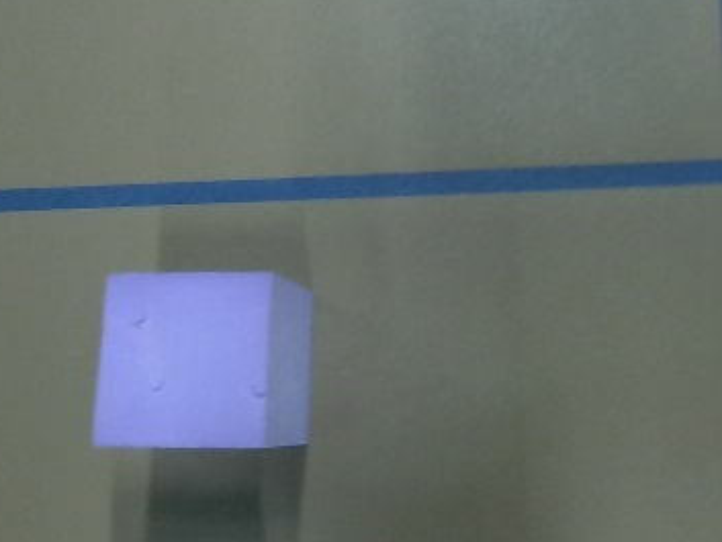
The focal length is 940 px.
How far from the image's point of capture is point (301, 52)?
0.402m

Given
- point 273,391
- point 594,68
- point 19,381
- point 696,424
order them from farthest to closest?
point 19,381 > point 594,68 > point 696,424 > point 273,391

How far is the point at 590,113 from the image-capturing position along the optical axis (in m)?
0.372

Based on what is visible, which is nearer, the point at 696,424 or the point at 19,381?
the point at 696,424

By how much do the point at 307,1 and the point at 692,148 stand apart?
0.571ft

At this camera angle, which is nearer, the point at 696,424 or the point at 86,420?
the point at 696,424

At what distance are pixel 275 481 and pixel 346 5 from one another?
20.0 centimetres

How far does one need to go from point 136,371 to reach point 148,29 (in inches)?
6.58

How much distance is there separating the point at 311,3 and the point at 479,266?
0.137 m

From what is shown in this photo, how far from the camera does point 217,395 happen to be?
1.061ft

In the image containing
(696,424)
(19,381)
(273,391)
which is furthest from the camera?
(19,381)

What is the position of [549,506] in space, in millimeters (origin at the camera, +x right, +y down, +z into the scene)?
(70, 88, 354)

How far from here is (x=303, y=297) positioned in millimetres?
373

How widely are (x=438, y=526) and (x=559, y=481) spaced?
4.9 centimetres

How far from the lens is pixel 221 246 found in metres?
0.397

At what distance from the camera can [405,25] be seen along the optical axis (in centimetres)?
39.5

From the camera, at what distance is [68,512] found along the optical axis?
15.47 inches

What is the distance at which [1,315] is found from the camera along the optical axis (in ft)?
1.354

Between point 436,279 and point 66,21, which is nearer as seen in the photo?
point 436,279

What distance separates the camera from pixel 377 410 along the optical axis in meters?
0.373

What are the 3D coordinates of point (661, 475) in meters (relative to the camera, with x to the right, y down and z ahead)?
(0.111, 0.076, 0.347)

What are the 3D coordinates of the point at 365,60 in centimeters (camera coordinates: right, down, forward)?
(0.2, -8.9, 39.6)

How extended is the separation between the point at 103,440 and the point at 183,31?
0.184 m
